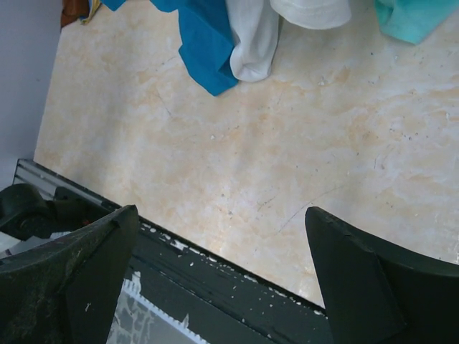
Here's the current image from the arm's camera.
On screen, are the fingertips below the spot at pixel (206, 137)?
yes
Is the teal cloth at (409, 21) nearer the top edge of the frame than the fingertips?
yes
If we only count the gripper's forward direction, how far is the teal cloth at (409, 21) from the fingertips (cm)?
23.0
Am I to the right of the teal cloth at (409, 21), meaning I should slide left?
no
